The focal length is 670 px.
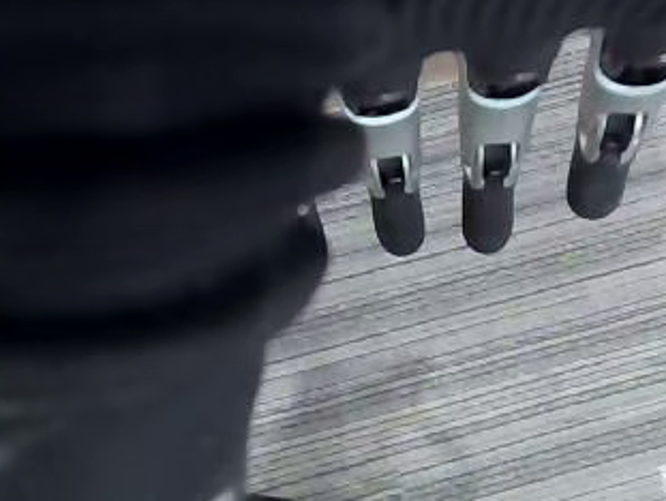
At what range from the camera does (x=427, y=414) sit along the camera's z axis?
1.759 feet

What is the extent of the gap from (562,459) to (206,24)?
534mm

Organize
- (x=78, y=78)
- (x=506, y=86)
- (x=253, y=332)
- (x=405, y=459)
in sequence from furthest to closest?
(x=405, y=459)
(x=506, y=86)
(x=253, y=332)
(x=78, y=78)

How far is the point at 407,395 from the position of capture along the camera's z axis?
541 mm

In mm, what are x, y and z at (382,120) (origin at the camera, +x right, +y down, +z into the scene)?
(12, -29, 162)

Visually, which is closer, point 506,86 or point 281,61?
point 281,61

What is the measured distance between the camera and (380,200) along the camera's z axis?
0.698 ft

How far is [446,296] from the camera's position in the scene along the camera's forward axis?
1.849ft

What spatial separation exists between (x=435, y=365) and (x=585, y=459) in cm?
14.4

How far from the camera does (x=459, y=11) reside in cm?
9.3

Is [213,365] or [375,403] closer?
[213,365]

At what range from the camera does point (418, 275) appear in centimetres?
57.1

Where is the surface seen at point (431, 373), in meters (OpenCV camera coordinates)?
(0.081, 0.102, 0.545)

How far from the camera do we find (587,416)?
0.53 m

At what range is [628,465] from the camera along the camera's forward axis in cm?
51.0

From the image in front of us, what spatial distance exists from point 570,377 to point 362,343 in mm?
175

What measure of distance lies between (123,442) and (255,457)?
488 millimetres

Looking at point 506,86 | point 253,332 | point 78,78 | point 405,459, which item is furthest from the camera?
point 405,459

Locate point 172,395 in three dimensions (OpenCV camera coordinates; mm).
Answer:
(-17, 15, 71)

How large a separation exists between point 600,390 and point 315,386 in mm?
235

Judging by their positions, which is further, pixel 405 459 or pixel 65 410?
pixel 405 459

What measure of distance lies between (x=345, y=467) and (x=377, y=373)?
0.08 m

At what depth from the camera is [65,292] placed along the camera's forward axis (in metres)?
0.06
